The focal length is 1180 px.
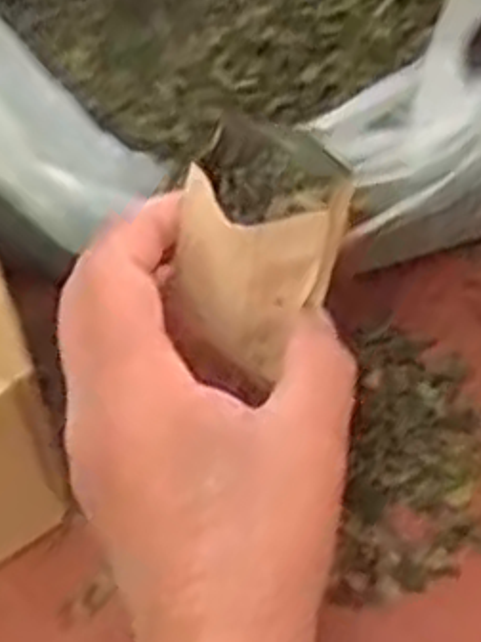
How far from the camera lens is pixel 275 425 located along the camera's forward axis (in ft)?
1.071

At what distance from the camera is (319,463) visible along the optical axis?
1.054 ft

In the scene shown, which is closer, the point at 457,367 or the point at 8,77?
the point at 8,77

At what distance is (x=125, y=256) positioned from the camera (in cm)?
33.3

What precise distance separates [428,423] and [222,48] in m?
0.195

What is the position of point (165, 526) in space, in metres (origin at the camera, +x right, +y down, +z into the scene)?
(-0.020, 0.055, 0.319)

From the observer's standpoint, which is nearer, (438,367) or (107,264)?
(107,264)

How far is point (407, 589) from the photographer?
0.422m

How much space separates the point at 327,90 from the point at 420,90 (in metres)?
0.053

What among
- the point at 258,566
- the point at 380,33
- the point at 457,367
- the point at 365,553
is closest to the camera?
the point at 258,566

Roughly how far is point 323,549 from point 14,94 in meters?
0.212

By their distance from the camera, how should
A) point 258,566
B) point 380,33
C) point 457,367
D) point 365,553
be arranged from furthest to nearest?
1. point 380,33
2. point 457,367
3. point 365,553
4. point 258,566

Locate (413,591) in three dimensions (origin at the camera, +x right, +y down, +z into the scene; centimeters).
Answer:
(6.2, 9.6, 42.2)

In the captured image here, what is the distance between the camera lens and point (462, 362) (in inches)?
19.19

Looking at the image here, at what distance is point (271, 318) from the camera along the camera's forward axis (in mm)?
370

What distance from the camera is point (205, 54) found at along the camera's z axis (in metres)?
0.528

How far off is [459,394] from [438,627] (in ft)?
0.329

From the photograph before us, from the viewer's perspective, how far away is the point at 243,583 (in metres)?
0.317

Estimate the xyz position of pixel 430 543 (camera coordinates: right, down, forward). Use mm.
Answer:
(70, 82, 434)

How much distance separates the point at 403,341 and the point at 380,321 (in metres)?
0.013

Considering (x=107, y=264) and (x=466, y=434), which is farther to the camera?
(x=466, y=434)

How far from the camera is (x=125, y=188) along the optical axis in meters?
0.419

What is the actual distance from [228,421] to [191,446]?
1.2 cm
